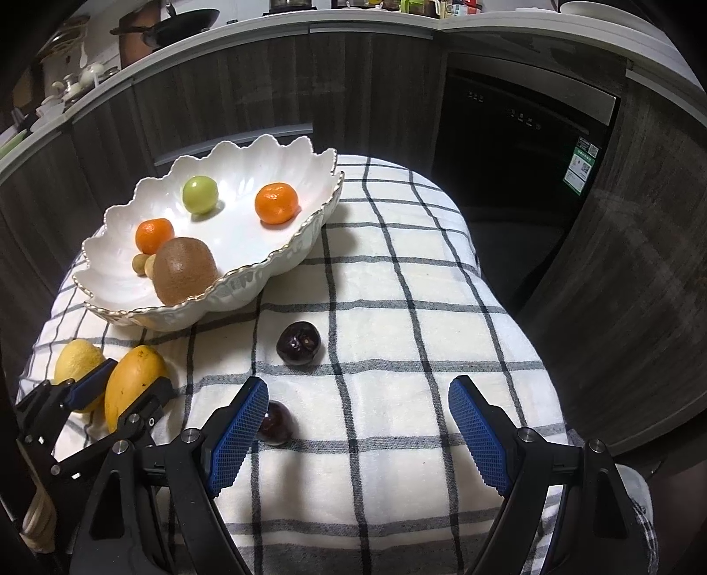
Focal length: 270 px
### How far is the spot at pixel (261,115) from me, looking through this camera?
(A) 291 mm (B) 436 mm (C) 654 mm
C

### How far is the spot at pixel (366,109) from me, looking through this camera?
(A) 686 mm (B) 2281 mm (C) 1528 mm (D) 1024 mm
A

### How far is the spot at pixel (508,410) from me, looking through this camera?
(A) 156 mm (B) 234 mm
A

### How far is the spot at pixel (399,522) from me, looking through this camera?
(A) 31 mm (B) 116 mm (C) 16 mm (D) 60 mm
B

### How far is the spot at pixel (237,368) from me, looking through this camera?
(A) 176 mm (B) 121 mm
A

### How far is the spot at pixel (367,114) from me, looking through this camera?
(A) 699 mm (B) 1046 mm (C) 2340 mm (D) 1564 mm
A

